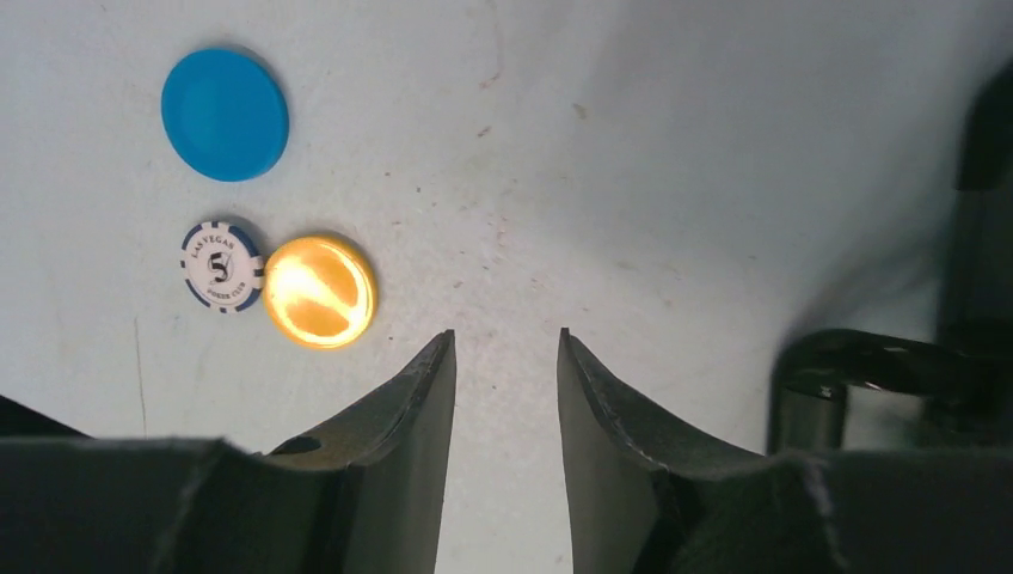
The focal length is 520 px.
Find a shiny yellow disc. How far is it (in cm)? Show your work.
Position in the image: (319, 291)
Edge pixels: (320, 234), (320, 349)
Size in pixels = 349 − 234 = 115 px
Actual size ≈ 5.0 cm
Depth = focal length × actual size ÷ size in pixels = 520 × 5.0 ÷ 115 = 22.6 cm
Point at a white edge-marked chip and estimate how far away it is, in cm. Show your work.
Position in the image: (220, 267)
Edge pixels: (193, 229), (251, 303)
Size in pixels = √((251 − 193)² + (303 − 229)²) = 94 px
Actual size ≈ 4.0 cm
Depth = focal length × actual size ÷ size in pixels = 520 × 4.0 ÷ 94 = 22.1 cm
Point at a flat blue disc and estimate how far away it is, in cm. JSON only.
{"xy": [225, 114], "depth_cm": 20.1}
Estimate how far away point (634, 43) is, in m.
0.19
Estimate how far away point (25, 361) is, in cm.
24.5
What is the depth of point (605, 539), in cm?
7.9
